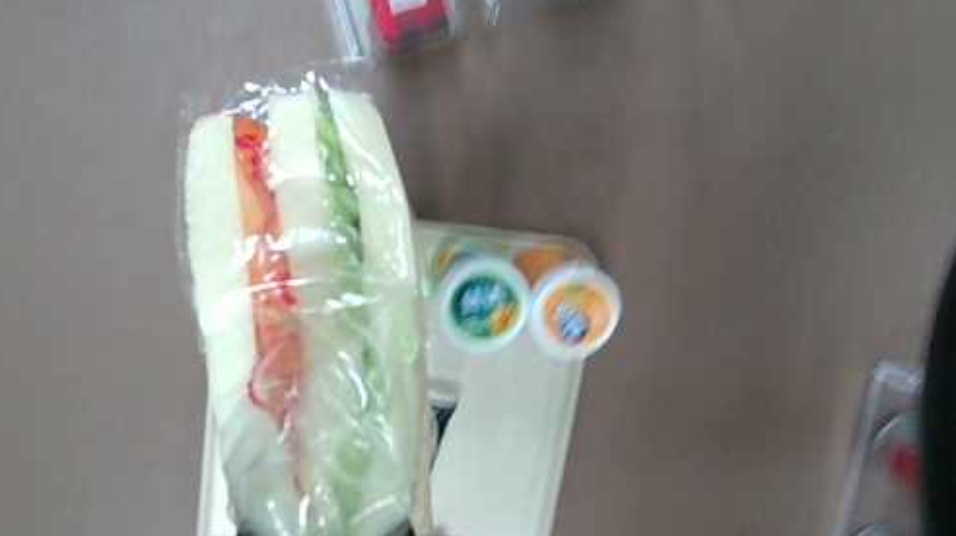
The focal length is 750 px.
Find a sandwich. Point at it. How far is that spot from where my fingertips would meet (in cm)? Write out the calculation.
Where the fingertips would meet: at (338, 501), depth ≈ 15.5 cm
Sandwich: at (302, 247), depth ≈ 15.2 cm
Forward = object depth - fingertip depth = 15.2 - 15.5 = -0.3 cm
Right of the fingertips ≈ -0.7 cm
Down from the fingertips ≈ -5.3 cm
Distance = √(forward² + right² + down²) = √((-0.3)² + (-0.7)² + (-5.3)²) = 5.4 cm
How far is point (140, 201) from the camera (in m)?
0.513
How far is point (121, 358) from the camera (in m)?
0.537
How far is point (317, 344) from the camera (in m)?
0.143
